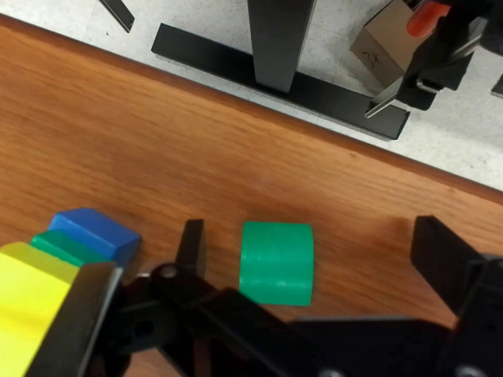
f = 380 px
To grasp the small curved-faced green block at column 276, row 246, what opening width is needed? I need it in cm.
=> 2.8 centimetres
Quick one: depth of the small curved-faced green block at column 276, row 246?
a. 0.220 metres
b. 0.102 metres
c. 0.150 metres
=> c
